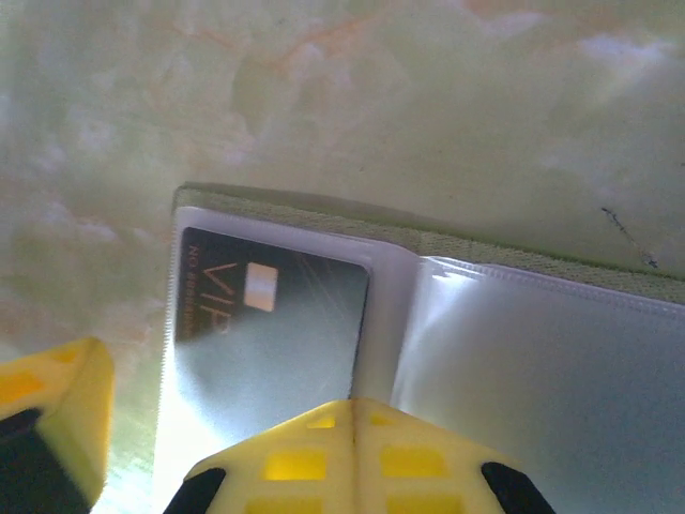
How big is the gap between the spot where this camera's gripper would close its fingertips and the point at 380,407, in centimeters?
1.1

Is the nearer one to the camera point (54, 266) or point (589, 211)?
point (589, 211)

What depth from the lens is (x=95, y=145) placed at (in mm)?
136

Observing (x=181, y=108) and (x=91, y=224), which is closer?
(x=181, y=108)

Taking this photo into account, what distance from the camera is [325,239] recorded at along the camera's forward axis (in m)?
0.101

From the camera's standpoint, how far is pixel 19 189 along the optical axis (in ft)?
0.507

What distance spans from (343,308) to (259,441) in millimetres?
36

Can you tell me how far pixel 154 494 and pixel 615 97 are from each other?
17.6 cm

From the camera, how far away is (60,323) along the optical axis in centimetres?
15.4

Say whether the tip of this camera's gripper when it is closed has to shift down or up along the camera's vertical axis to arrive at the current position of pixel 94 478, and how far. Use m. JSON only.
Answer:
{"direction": "down", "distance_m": 0.018}

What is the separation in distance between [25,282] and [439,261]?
0.159m

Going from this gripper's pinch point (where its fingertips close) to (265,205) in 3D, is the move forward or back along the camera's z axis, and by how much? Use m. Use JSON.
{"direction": "forward", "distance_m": 0.020}

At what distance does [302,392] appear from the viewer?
0.106 m

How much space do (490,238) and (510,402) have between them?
0.037m

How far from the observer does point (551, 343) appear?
0.292 feet

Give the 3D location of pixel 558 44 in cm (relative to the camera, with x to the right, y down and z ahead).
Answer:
(4.3, -4.3, 8.3)

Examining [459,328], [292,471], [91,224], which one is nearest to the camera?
[292,471]

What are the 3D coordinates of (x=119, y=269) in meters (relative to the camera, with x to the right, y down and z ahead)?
(-0.076, 0.004, 0.138)

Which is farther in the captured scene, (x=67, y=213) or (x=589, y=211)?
(x=67, y=213)

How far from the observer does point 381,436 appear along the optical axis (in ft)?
0.240

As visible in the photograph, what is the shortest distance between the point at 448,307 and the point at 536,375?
0.077 feet

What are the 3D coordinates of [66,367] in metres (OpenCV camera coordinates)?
(-0.070, 0.028, 0.104)

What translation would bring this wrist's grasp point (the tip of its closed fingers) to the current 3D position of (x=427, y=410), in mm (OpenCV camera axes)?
(18, 1, 8)

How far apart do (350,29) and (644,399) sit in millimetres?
103

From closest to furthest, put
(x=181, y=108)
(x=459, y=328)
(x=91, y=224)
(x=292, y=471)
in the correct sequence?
(x=292, y=471)
(x=459, y=328)
(x=181, y=108)
(x=91, y=224)

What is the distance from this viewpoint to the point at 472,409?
0.318 ft

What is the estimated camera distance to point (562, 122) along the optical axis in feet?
0.276
